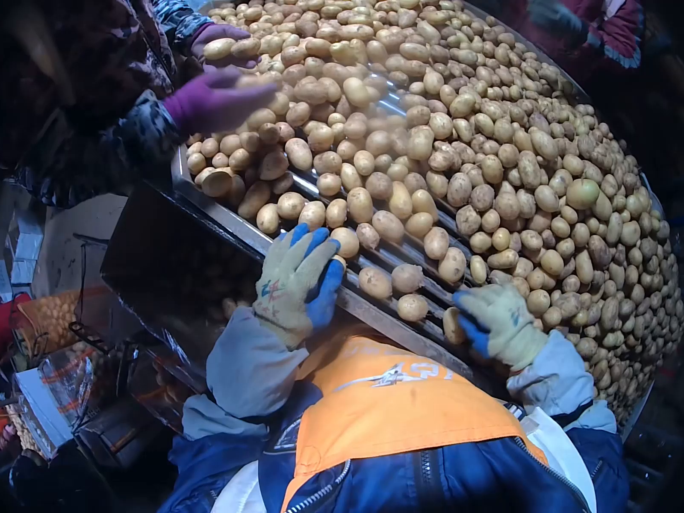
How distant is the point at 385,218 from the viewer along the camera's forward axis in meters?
0.417

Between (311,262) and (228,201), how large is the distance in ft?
0.728

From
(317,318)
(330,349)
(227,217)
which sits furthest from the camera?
(330,349)

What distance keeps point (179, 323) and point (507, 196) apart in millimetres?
707

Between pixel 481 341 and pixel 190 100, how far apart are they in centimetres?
52.2

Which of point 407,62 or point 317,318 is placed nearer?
point 317,318

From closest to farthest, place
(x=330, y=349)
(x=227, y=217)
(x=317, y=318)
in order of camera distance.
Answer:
(x=317, y=318) < (x=227, y=217) < (x=330, y=349)

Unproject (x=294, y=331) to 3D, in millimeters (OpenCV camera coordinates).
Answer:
(-56, 90, 300)

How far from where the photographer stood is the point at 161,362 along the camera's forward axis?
507mm

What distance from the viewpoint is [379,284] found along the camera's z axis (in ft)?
1.371

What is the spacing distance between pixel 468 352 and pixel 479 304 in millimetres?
149

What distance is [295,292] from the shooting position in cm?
29.4

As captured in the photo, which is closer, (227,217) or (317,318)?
(317,318)

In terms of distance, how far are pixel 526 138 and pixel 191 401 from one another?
71.0 cm

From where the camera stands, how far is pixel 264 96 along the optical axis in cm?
30.8

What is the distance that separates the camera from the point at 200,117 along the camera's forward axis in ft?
0.938

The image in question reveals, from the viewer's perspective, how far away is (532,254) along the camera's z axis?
42.2cm

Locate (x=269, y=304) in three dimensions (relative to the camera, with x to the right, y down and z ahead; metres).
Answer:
(-0.084, 0.056, 0.297)

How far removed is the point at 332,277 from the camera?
321 mm

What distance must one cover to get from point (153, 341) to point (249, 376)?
486 millimetres

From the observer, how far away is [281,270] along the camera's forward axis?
0.306 metres

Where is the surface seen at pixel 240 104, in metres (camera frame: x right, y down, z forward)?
(-0.138, -0.208, 0.296)

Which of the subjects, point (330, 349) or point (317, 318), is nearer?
point (317, 318)
